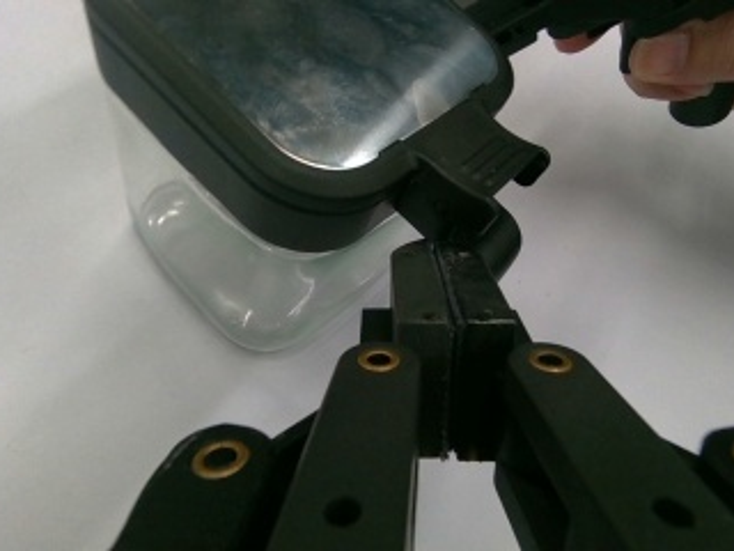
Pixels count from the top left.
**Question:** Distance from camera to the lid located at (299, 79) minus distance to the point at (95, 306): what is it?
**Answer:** about -4.5 centimetres

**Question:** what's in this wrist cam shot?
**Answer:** A black gripper is closed at the latch of a clear container with a black-rimmed lid on a white surface, with part of a person's hand at the top right.

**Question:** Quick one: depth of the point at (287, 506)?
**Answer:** about 5.0 centimetres

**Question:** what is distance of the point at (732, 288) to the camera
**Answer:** about 23.6 centimetres

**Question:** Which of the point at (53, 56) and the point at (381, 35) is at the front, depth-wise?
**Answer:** the point at (381, 35)

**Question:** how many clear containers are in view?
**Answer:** There is one clear container.

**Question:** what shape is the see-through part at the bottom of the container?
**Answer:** boxy with rounded corners

